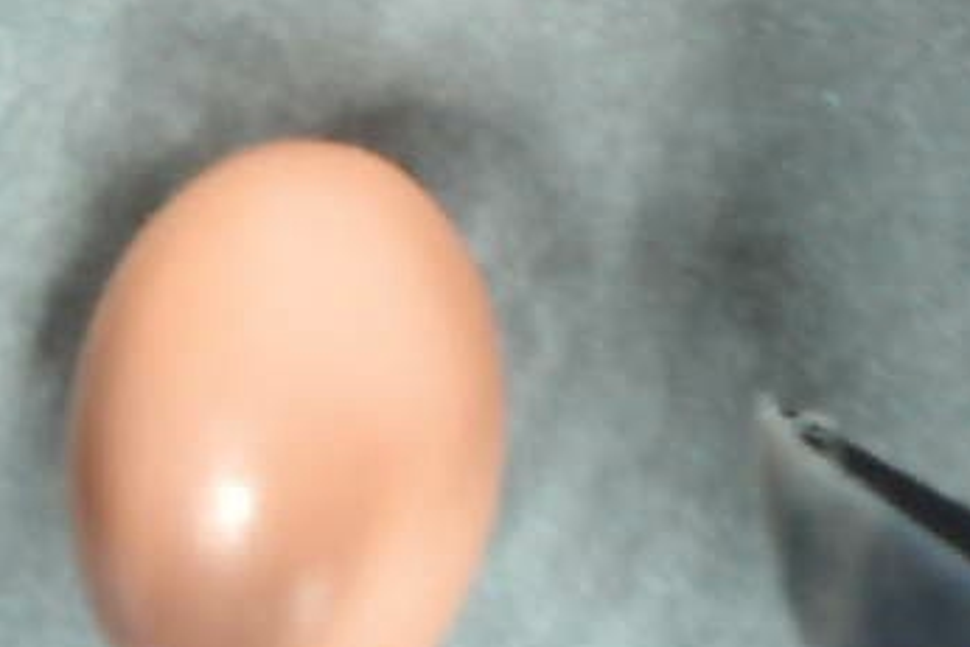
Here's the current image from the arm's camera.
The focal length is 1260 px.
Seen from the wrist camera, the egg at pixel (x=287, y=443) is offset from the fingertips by 0.6 cm to the left.
